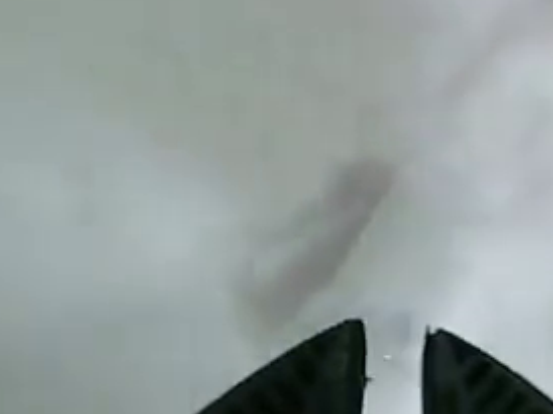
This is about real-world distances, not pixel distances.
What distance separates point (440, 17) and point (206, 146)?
41 mm

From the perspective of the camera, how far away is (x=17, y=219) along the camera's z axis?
0.15m

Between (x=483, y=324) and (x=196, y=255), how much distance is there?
0.05 metres

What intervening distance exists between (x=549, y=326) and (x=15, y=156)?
89mm

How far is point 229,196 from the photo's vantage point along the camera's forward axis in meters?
0.15

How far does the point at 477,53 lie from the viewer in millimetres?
133

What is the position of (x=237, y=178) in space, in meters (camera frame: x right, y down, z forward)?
(-0.006, -0.004, 0.146)

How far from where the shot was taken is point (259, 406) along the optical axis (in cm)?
11.5

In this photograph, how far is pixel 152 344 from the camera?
157mm

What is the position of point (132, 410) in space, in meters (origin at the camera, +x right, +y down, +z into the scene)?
(-0.024, 0.035, 0.162)

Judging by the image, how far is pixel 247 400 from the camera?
116 millimetres

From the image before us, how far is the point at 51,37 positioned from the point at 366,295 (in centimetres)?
6.1

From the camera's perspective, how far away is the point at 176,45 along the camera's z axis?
0.14m

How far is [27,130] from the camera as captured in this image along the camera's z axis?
0.15m

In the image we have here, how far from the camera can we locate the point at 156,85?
14.4 cm

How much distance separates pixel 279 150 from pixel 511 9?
1.62 inches

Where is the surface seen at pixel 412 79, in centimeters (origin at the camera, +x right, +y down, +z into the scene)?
(2.0, -1.9, 13.6)

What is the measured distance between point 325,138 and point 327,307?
0.03 m
